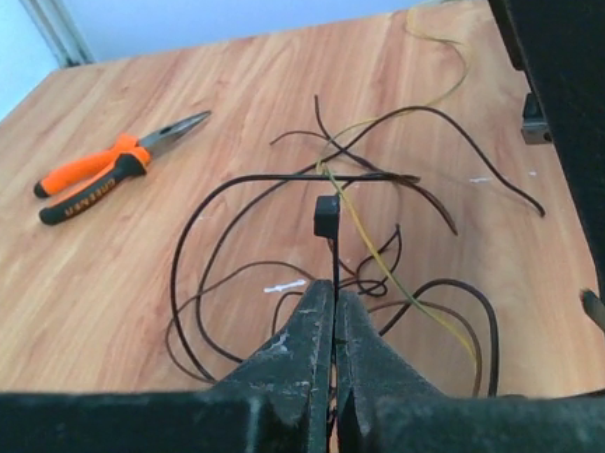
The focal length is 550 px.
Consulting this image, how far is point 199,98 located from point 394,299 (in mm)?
337

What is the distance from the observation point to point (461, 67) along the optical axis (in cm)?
45.6

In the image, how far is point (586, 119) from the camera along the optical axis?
0.393 feet

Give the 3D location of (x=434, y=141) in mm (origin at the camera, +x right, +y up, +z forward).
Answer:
(96, 61, 391)

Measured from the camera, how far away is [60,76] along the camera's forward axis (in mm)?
701

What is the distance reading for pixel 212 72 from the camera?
58.7 cm

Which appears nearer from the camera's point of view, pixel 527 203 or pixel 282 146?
pixel 527 203

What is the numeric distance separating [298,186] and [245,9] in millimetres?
377

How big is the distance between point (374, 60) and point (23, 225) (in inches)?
13.27

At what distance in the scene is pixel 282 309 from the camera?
1.035ft

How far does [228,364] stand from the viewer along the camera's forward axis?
29.8 centimetres

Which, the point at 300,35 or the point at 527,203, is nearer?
the point at 527,203

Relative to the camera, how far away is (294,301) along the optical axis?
0.319 meters

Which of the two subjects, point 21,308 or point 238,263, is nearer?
point 238,263

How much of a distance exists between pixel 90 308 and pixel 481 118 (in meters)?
0.303

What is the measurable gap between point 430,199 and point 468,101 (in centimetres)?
11.6

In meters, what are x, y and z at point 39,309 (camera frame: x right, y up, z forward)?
(-0.176, -0.056, 0.376)

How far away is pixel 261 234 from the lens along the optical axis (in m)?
0.370

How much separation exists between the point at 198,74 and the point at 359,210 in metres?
0.314

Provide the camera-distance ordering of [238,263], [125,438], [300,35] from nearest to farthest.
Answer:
1. [125,438]
2. [238,263]
3. [300,35]

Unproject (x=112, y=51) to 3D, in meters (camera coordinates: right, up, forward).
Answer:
(-0.259, 0.241, 0.765)

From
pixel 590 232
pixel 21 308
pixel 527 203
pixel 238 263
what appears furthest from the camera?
pixel 21 308

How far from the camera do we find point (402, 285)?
30.3cm
